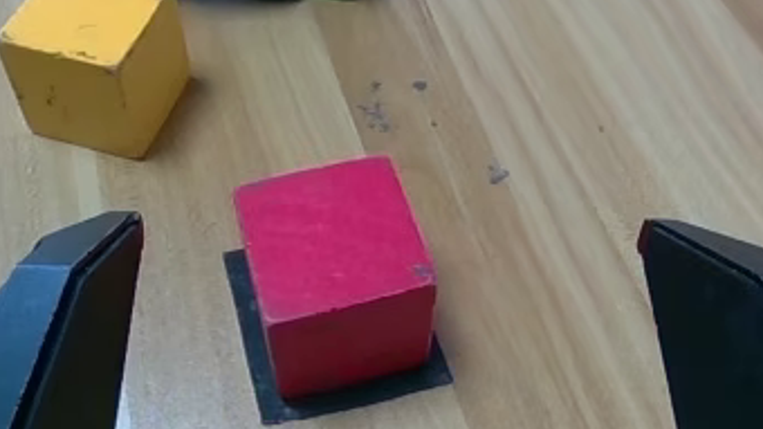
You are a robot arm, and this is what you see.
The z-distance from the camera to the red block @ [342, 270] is 0.197 m.
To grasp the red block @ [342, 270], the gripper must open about 0.039 m.
